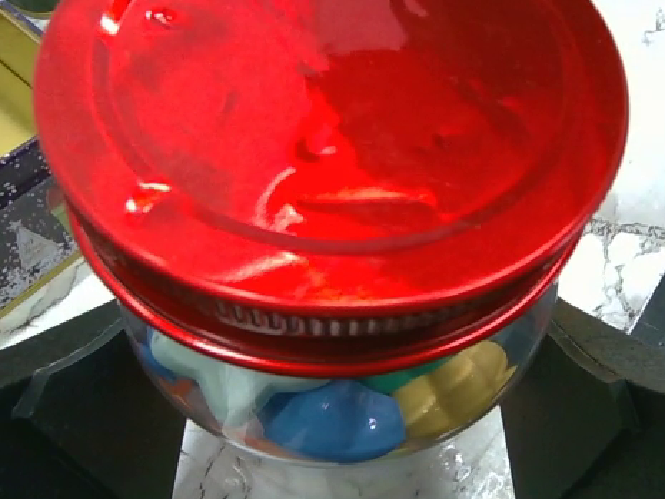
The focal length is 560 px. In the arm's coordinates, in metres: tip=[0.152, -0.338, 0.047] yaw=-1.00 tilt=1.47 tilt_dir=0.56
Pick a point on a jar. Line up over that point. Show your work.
Jar: pixel (332, 105)
Where the gripper would land: (345, 269)
Gap right in the image ≈ -0.010 m
Gap up in the image ≈ -0.028 m (as if seen from straight overhead; perspective puts the point's pixel above the landing spot)
Image right, in the arm's axes = (cos(yaw), sin(yaw)) = (cos(-1.00), sin(-1.00)) = (0.540, -0.841)
Image up, in the arm's axes = (-sin(yaw), cos(yaw)) = (0.841, 0.540)
Move = gap right × image right + gap up × image up = -0.010 × (0.540, -0.841) + (-0.028) × (0.841, 0.540) = (-0.029, -0.007) m
Target = tip + move = (0.152, -0.338) + (-0.029, -0.007) = (0.123, -0.345) m
Distance to move = √((-0.029)² + (-0.007)²) = 0.030 m
Lined up to begin with (within 0.02 m)? 0.030 ≥ 0.02, so no
